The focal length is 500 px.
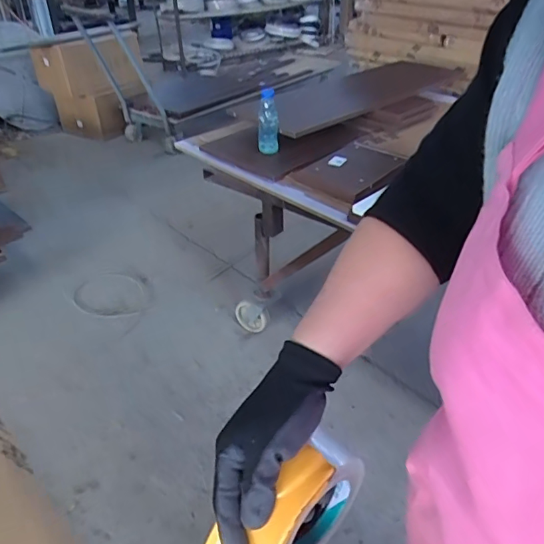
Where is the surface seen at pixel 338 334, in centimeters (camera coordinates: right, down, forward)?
(5.1, 4.8, 38.1)

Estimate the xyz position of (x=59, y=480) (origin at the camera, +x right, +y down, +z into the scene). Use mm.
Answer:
(-572, 561, 1336)

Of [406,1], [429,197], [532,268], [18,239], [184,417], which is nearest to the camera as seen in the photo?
[532,268]

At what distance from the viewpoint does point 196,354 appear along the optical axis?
5.740ft

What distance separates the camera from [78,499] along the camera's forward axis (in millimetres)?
1307

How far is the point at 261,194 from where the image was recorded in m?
1.477

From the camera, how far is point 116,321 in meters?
1.831

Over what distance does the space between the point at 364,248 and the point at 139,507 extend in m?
1.191

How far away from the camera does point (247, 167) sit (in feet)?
5.068

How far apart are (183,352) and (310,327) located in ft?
4.695

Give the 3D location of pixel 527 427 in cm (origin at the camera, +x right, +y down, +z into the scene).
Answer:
(9.7, 5.9, 19.0)

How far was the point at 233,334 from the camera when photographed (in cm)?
182.9

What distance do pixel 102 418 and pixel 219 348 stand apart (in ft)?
1.489

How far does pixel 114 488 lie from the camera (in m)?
1.348

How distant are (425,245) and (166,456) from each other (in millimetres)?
1264

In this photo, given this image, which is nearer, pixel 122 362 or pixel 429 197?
pixel 429 197

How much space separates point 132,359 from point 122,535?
58.4 centimetres

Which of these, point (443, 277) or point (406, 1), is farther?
point (406, 1)

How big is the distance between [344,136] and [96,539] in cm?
141.1

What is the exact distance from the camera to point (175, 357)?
1.729 meters

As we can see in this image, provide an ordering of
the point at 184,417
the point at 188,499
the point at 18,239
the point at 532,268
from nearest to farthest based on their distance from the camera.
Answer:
the point at 532,268, the point at 188,499, the point at 184,417, the point at 18,239

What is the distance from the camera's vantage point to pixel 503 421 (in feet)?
0.664

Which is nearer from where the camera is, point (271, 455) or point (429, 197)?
point (271, 455)
